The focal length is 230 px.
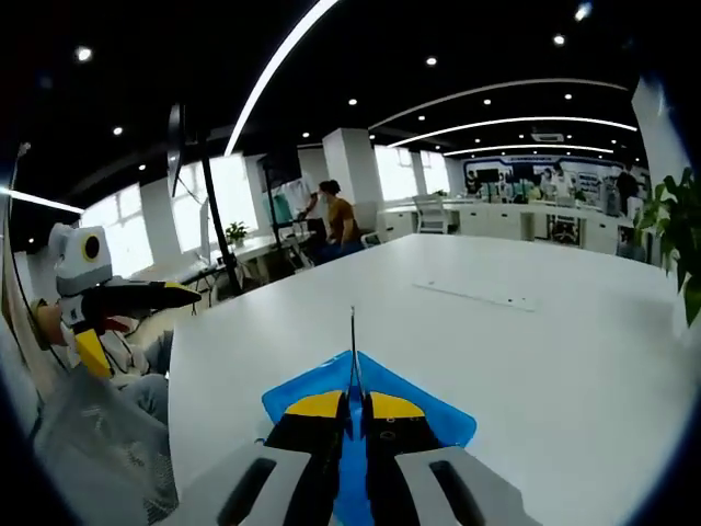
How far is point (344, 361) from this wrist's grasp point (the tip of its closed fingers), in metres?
0.13

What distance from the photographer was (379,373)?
0.734ft

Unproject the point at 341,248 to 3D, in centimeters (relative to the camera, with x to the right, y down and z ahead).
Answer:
(-11.8, -27.9, 210.4)

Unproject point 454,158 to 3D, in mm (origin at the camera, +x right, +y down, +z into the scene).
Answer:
(2616, -3152, 5052)

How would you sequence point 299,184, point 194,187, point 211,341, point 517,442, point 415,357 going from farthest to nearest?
point 194,187 → point 299,184 → point 211,341 → point 415,357 → point 517,442

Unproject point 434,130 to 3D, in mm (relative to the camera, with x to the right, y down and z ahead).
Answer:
(1741, -3207, 4051)

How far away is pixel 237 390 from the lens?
27.9 cm

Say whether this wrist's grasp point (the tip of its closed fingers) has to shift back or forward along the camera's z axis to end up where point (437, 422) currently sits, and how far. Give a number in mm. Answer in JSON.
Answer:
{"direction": "forward", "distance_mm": 35}

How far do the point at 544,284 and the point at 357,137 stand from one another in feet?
13.00

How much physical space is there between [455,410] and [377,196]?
4.10 meters

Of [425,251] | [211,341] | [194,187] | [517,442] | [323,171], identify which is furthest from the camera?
[323,171]

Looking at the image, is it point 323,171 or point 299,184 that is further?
point 323,171

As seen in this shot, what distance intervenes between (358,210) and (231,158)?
9.812 feet

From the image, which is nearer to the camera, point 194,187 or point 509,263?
point 509,263

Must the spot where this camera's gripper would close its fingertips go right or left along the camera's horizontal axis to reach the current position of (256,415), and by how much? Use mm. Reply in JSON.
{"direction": "left", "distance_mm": 125}

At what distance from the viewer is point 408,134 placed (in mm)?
4254

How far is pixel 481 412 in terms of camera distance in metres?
0.19

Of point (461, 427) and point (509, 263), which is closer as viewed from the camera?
point (461, 427)

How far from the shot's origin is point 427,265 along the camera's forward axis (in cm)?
66.3

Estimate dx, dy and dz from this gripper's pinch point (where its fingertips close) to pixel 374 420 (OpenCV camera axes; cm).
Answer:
(0.4, -0.8, -4.9)

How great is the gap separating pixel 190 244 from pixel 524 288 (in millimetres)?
4337

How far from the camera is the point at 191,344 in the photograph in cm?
42.3

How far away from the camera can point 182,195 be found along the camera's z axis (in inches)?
118.85

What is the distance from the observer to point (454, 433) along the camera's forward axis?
14.3cm

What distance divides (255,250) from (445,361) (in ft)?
6.61

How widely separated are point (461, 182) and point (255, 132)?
4.93 m

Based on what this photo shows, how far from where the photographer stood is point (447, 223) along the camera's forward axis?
252.5cm
